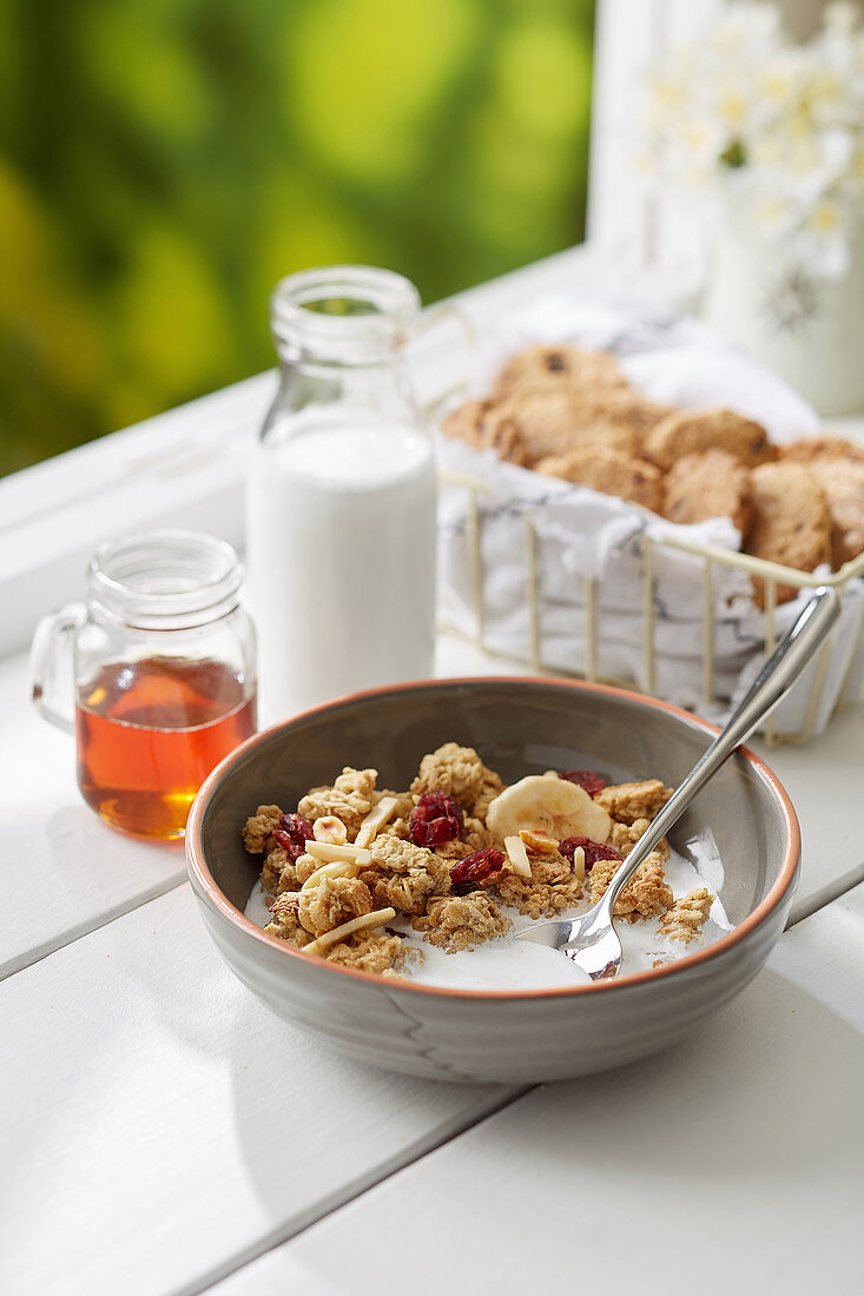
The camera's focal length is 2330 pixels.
The sliced almond at (349, 930) is roughly 0.3 centimeters across.
In the real world, the longest dimension of the banana slice at (548, 811) is about 3.4 centimeters.
For the glass jar at (340, 495), the width is 6.0 centimeters.
